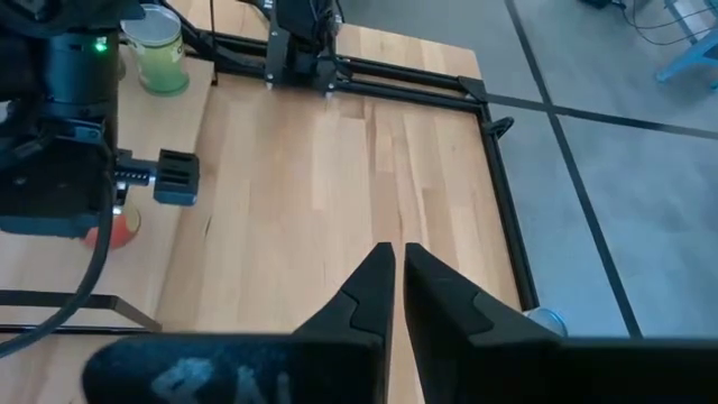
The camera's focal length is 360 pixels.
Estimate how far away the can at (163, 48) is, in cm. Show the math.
Actual span ≈ 6.3 cm
Endpoints: (134, 58), (182, 42)
Span in the image = √((182 − 134)² + (58 − 42)²) = 51 px
Distance from the camera = focal length × actual span / span in the image = 360 × 6.3 / 51 = 44.5 cm
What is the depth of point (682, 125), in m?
2.57
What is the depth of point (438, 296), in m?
0.07
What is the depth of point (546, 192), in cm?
190.6
